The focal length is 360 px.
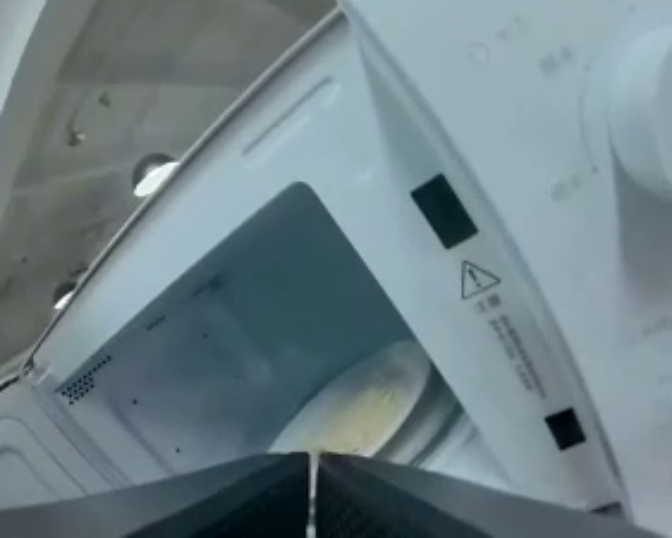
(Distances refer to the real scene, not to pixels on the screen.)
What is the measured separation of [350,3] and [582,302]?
0.264 ft

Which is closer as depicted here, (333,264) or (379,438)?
(379,438)

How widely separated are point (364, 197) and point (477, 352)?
6.6 cm

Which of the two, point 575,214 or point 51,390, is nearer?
point 575,214

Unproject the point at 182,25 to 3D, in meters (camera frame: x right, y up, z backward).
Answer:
(-1.259, 2.052, -2.535)

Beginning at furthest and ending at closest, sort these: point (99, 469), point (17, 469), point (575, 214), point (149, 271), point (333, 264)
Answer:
point (333, 264) → point (99, 469) → point (17, 469) → point (149, 271) → point (575, 214)

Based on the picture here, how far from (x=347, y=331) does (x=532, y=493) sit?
11.48 inches

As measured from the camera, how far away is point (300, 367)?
1.510 feet

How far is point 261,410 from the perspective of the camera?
410mm

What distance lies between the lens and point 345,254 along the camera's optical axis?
0.388m

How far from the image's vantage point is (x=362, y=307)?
1.332 ft

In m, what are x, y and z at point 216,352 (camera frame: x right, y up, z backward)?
(-0.146, -0.103, -0.421)

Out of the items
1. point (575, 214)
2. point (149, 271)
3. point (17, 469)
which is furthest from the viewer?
point (17, 469)

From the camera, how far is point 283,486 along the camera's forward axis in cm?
9.0

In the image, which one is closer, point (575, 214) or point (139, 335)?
point (575, 214)

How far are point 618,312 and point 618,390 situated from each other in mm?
24

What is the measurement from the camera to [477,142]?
67 mm

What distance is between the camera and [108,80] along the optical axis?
95.83 inches

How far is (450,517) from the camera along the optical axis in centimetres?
6.5

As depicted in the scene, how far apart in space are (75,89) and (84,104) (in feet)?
0.591

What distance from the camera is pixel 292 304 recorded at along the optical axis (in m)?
0.433

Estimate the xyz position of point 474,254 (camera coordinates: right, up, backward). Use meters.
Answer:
(0.043, 0.004, -0.108)

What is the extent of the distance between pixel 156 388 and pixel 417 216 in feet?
1.088
